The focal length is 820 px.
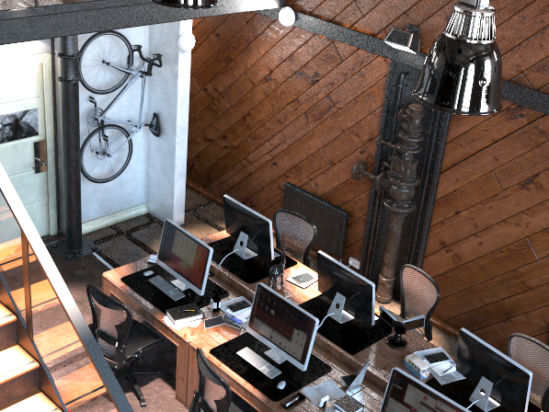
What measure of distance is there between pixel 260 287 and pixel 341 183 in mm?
2771

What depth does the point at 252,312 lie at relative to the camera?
710 cm

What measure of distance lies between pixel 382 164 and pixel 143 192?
3.35 meters

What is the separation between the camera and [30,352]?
5496 millimetres

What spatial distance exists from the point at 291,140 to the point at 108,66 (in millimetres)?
2272

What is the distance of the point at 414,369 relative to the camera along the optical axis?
6948 mm

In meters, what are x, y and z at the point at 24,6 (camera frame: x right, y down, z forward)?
(-2.09, -1.67, 6.98)

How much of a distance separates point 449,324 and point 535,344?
1.88 meters

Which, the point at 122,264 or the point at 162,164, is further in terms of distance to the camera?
the point at 162,164

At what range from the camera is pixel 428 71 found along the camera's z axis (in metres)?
3.95

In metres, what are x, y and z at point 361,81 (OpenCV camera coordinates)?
(0.95, -1.35, 8.81)

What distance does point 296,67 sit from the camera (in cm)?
945

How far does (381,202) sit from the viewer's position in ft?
29.9

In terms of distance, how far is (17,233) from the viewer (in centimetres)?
517

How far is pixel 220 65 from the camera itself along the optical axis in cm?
1040

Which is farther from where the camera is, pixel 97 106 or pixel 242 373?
pixel 97 106

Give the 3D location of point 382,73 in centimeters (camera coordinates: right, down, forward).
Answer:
(114, -141, 858)

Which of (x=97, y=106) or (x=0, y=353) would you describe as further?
(x=97, y=106)

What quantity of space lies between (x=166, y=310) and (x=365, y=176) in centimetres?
282

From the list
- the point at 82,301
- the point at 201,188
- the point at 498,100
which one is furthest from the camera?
the point at 201,188

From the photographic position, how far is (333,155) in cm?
941

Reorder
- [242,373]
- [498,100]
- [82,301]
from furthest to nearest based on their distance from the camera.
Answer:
[82,301] > [242,373] > [498,100]

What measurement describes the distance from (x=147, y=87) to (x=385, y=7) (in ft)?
10.5
